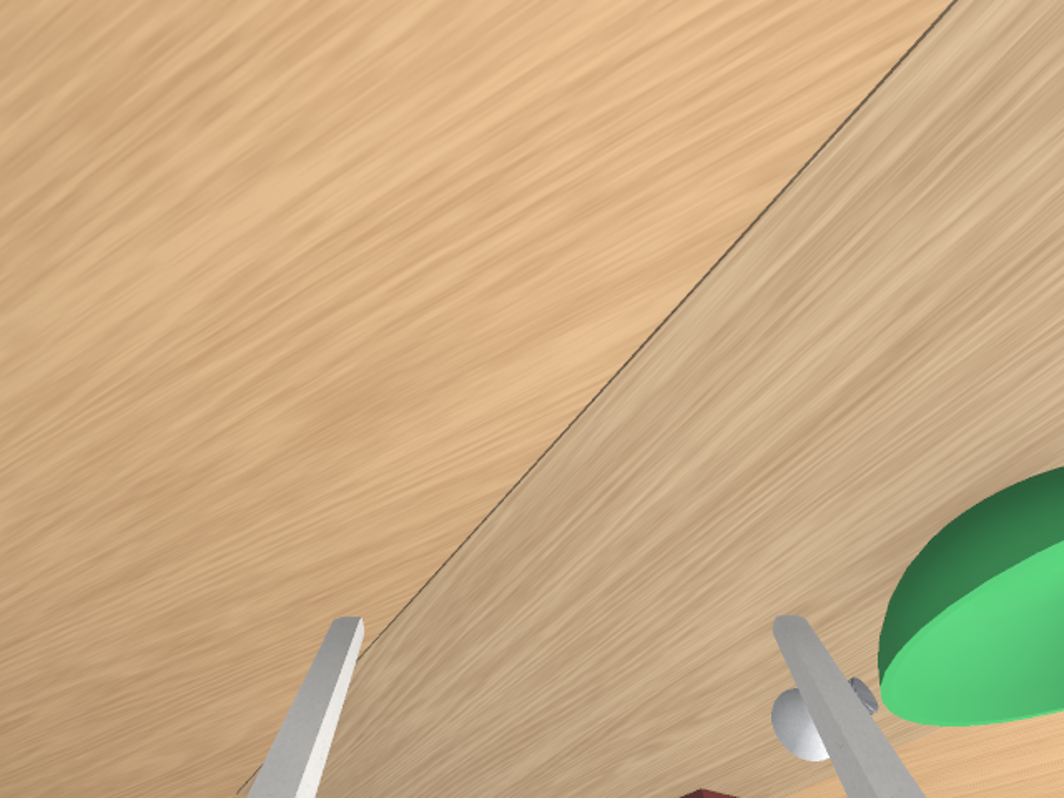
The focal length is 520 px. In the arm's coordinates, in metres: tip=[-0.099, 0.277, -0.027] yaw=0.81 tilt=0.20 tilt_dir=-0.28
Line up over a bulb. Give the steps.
Bulb: pixel (800, 724)
Where the gripper would land: (558, 558)
Gap right in the image ≈ 0.089 m
Gap up in the image ≈ -0.088 m
Image right, in the arm's axes = (cos(yaw), sin(yaw)) = (cos(0.81), sin(0.81)) = (0.689, 0.724)
Image up, in the arm's axes = (-sin(yaw), cos(yaw)) = (-0.724, 0.689)
Move = gap right × image right + gap up × image up = 0.089 × (0.689, 0.724) + (-0.088) × (-0.724, 0.689) = (0.125, 0.004) m
New position = tip + move = (-0.099, 0.277) + (0.125, 0.004) = (0.026, 0.281) m
Length of the move = √(0.125² + 0.004²) = 0.125 m
Lined up before the move (within 0.02 m)? 0.125 ≥ 0.02, so no
